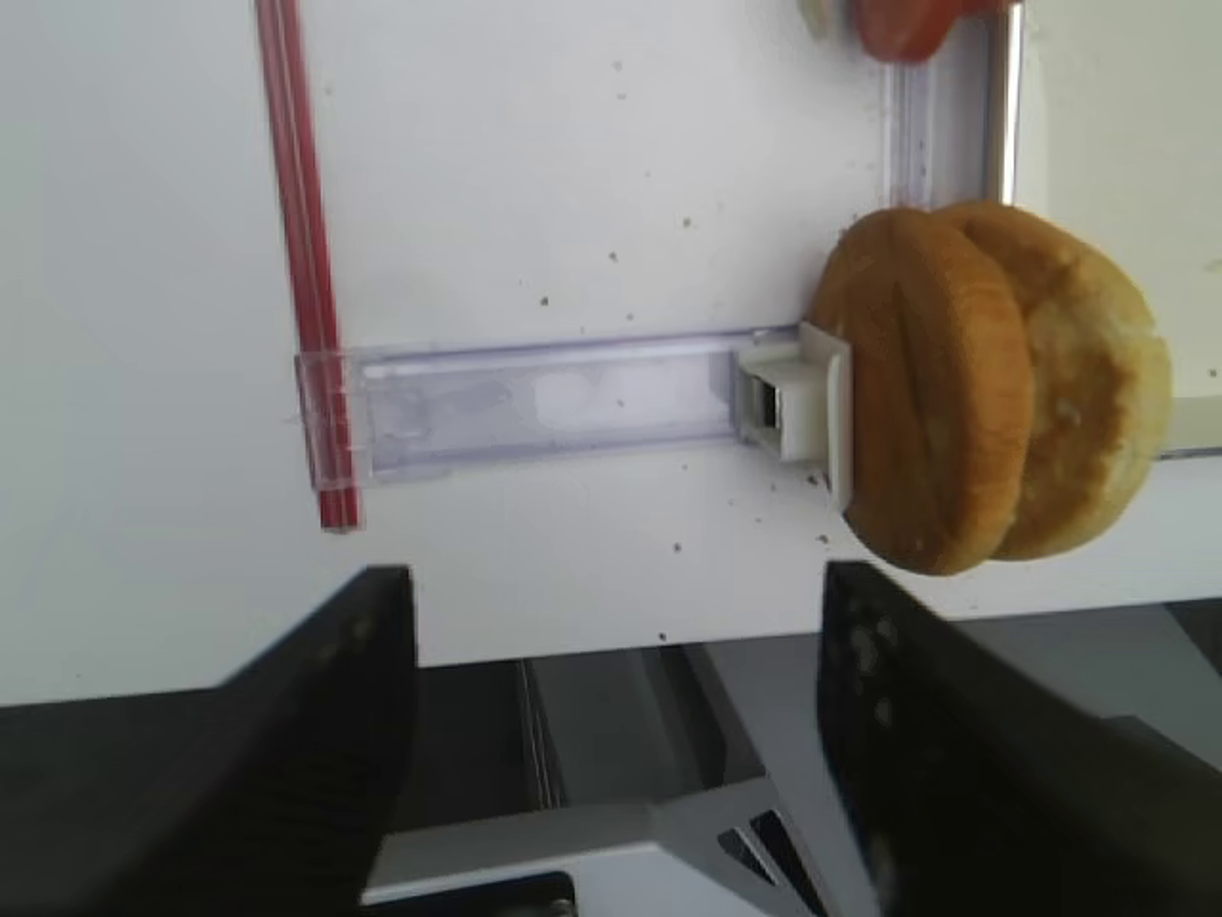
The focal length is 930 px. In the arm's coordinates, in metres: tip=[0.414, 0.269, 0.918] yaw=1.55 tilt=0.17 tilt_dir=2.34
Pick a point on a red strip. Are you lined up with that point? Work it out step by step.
Red strip: pixel (287, 85)
Going straight down, the gripper lands at: (547, 379)
Offset right in the image ≈ -0.065 m
Offset up in the image ≈ 0.080 m
Image right, in the arm's axes = (cos(yaw), sin(yaw)) = (cos(1.55), sin(1.55)) = (0.021, 1.000)
Image up, in the arm's axes = (-sin(yaw), cos(yaw)) = (-1.000, 0.021)
Move = offset right · image right + offset up · image up = -0.065 · (0.021, 1.000) + 0.080 · (-1.000, 0.021) = (-0.081, -0.063) m
Target = tip + move = (0.414, 0.269) + (-0.081, -0.063) = (0.333, 0.206) m
Length of the move = √((-0.081)² + (-0.063)²) = 0.103 m
Lined up (within 0.02 m)? 0.103 ≥ 0.02, so no
